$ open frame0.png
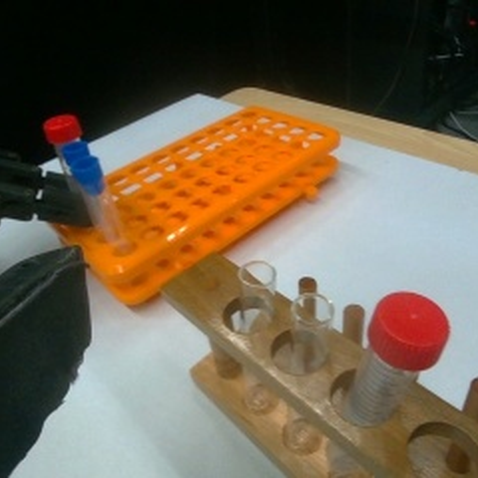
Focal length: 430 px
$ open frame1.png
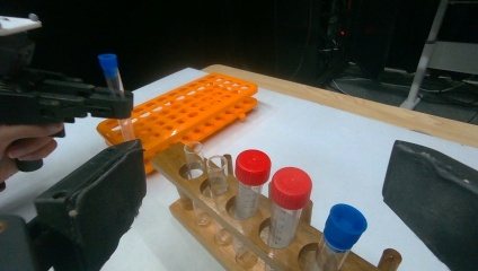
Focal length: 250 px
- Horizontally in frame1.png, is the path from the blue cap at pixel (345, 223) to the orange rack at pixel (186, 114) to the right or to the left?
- Left.
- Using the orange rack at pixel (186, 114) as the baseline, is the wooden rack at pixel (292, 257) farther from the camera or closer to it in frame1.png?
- Closer.
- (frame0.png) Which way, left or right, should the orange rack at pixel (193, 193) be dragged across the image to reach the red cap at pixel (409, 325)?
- Right.
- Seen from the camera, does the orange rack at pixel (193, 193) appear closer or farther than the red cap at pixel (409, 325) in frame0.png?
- Farther.
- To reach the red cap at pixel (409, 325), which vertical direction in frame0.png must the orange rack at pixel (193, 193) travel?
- Down.
